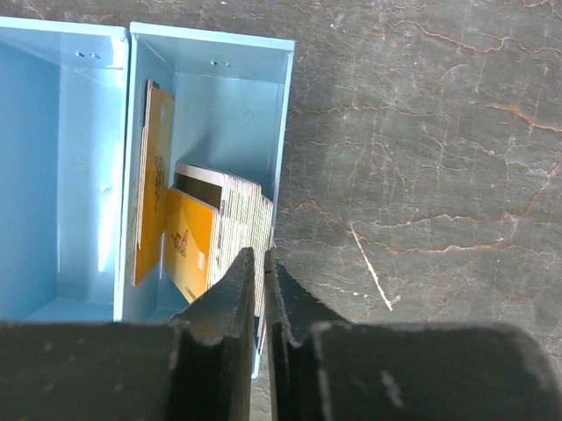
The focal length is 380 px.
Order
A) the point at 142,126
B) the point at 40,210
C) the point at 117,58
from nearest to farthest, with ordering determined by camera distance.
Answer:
the point at 142,126 → the point at 117,58 → the point at 40,210

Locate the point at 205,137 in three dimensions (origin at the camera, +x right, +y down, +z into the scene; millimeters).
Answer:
(-50, -48, 248)

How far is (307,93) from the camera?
0.247 meters

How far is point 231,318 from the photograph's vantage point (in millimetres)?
79

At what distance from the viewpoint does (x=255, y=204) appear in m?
0.163

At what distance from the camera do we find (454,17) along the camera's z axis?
9.55 inches

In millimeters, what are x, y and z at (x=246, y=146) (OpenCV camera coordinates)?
(-23, -42, 249)

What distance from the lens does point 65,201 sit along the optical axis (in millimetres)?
248

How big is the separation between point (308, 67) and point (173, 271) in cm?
15.3

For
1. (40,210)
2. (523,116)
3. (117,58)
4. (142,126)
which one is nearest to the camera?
(142,126)

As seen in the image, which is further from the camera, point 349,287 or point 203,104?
point 349,287

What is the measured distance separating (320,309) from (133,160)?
0.436 feet

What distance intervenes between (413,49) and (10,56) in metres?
0.235

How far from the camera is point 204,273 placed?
181 millimetres

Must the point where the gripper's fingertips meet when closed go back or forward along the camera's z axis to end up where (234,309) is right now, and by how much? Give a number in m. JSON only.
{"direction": "back", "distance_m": 0.064}

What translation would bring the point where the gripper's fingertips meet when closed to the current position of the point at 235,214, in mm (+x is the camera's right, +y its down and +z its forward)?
(-11, -16, 18)

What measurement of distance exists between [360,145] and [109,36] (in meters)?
0.159

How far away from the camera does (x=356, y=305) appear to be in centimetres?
26.7

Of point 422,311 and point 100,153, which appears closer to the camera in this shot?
point 100,153

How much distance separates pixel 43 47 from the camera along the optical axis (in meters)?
0.195

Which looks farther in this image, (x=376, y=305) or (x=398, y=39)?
(x=376, y=305)

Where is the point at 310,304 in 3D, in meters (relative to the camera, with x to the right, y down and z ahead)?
(0.007, 0.022, 0.089)

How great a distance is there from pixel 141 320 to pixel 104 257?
0.059 meters

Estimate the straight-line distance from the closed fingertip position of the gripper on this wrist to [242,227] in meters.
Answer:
0.021

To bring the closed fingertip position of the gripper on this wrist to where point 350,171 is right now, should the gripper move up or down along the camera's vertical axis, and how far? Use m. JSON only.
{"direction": "up", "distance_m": 0.043}

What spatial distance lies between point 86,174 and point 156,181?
6.7 cm

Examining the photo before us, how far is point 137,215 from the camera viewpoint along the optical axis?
0.627 ft
